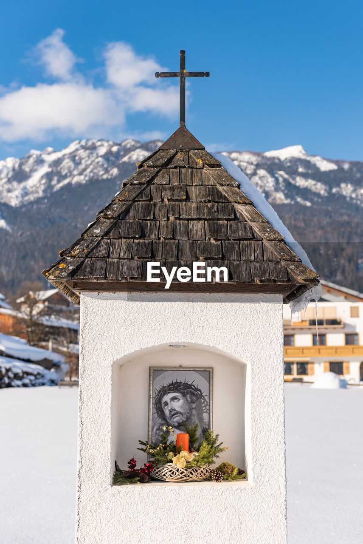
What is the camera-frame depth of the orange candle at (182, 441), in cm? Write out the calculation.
Opposite edges: (183, 432), (183, 450)
True size across the line of sight: about 16.8 cm
Apparent size = 450 - 432 = 18 px
Focal length: about 520 px
Distance from the camera = focal length * true size / apparent size = 520 * 16.8 / 18 = 485.3 cm
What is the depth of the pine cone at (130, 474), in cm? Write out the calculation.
Opposite edges: (121, 472), (141, 473)
True size across the line of sight: about 17.6 cm
Apparent size = sqrt((141 - 121)^2 + (473 - 472)^2) = 20 px
Distance from the camera = focal length * true size / apparent size = 520 * 17.6 / 20 = 457.6 cm
